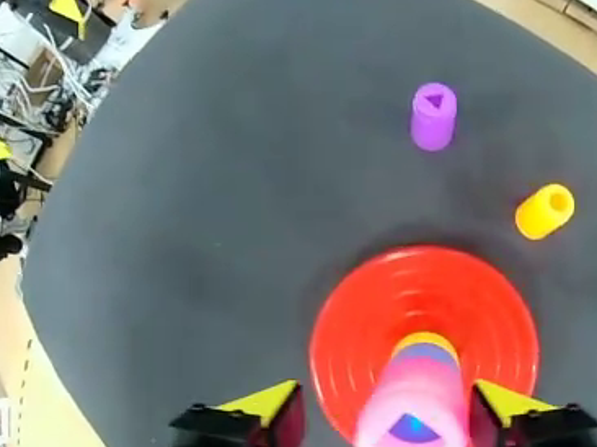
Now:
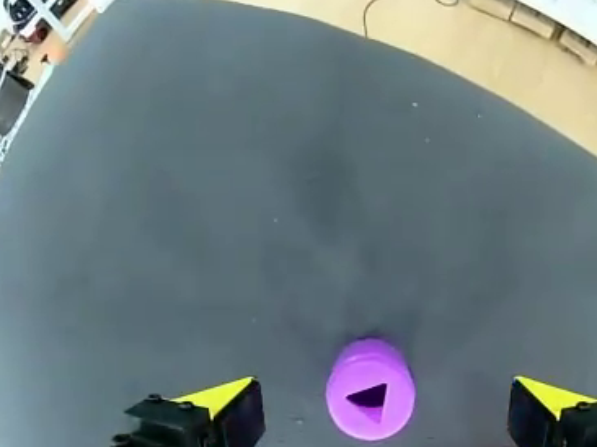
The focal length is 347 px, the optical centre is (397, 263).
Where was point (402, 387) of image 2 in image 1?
[452, 97]
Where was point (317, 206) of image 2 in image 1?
[412, 55]
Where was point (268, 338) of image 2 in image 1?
[376, 109]
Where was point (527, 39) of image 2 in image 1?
[579, 32]
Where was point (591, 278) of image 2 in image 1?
[566, 113]
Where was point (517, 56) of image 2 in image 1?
[568, 44]
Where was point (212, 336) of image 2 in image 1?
[341, 107]
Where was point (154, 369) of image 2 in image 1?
[292, 127]
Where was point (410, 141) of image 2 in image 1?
[464, 35]
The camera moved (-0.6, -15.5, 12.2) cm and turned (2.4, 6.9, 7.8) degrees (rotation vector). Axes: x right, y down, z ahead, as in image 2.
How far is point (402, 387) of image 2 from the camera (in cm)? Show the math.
Match in image 1: (452, 97)
Lens distortion: too large to triangulate
Depth by eye ≈ 11.2 cm
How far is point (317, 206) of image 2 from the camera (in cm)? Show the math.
Match in image 1: (412, 55)
Lens distortion: too large to triangulate
Depth by eye ≈ 17.1 cm
